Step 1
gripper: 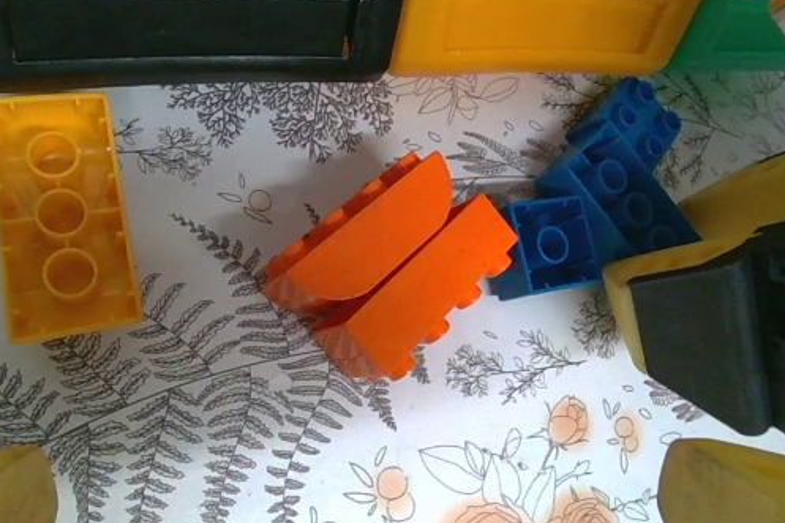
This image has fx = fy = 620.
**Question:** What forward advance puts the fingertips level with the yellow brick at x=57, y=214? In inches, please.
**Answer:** Still 3.1 in.

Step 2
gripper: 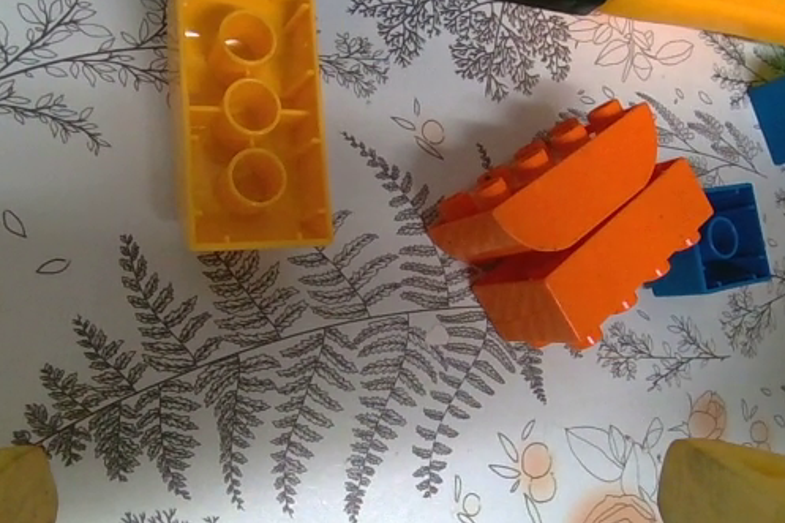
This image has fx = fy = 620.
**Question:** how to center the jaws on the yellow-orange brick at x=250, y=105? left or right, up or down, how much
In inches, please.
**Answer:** 0.9 in to the left and 1.6 in up to line up with the yellow-orange brick at x=250, y=105.

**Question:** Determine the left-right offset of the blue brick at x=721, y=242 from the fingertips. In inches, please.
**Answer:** Probably 4.6 in to the right.

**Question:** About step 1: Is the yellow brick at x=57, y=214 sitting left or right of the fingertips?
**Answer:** Going by the photo, left.

